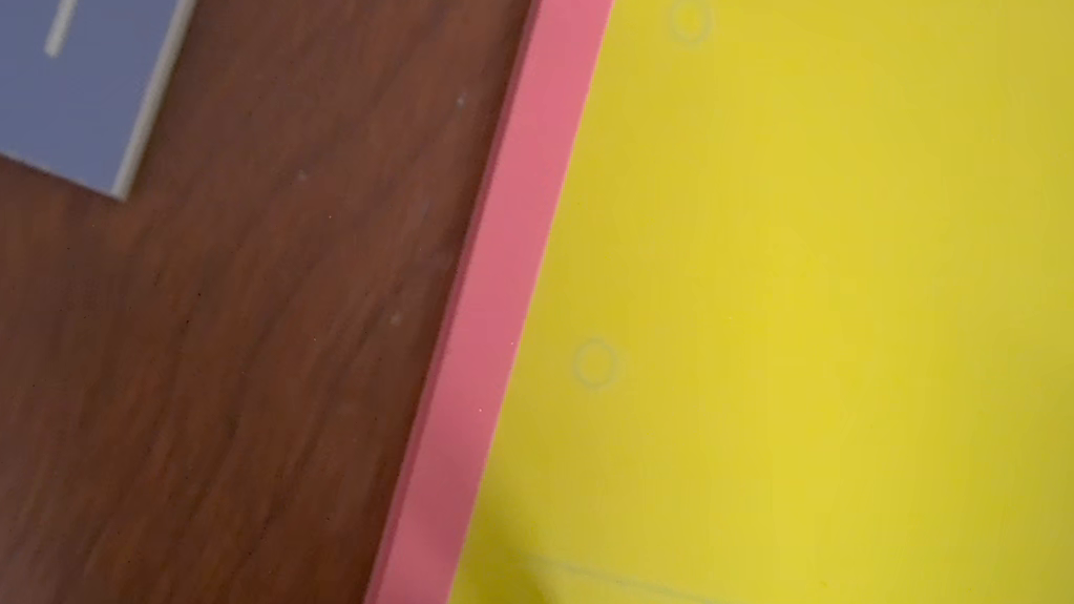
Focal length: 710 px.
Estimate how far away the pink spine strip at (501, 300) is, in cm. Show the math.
Physical span ≈ 1.1 cm
Edges: (454, 288), (528, 308)
Span in pixels = √((528 − 454)² + (308 − 288)²) = 77 px
Depth = focal length × physical span / span in pixels = 710 × 1.1 / 77 = 10.1 cm
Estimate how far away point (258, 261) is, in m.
0.092
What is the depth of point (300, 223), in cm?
9.3
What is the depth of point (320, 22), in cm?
9.1
